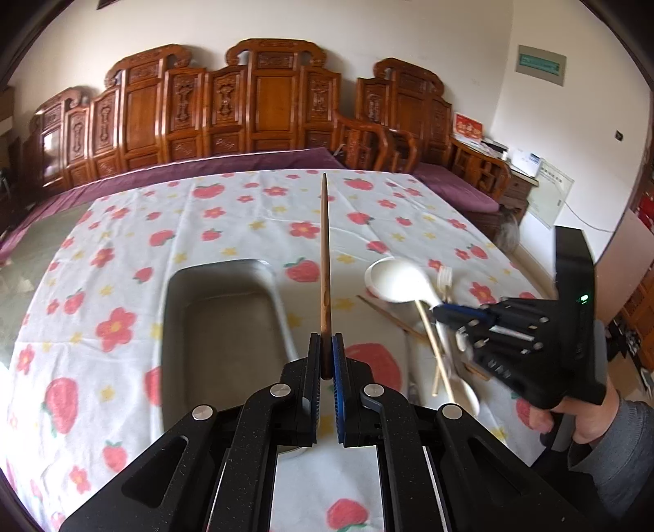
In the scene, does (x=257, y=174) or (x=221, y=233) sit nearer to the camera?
(x=221, y=233)

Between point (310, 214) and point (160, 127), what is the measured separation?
3.608 feet

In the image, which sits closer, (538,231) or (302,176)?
(302,176)

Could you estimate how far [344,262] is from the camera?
38.5 centimetres

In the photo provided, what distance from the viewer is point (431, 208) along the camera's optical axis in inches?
23.47

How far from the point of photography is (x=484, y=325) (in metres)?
0.18

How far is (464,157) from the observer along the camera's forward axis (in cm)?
128.7

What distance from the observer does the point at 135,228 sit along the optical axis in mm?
390

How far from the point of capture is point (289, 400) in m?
0.07

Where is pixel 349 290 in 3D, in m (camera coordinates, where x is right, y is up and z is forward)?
(0.031, -0.016, 0.343)

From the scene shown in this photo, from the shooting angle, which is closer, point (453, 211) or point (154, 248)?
point (154, 248)

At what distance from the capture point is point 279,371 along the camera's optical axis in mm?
244

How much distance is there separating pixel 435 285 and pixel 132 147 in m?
1.45

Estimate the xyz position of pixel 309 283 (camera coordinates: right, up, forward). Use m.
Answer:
(-0.023, -0.007, 0.344)

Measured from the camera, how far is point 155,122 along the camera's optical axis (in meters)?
0.86

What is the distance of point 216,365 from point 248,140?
1.20 m

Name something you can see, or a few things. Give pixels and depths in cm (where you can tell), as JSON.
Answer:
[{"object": "brown wooden chopstick", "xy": [325, 262]}, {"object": "grey metal tray", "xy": [221, 326], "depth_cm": 27.1}]

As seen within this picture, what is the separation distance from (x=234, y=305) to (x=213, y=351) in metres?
0.07
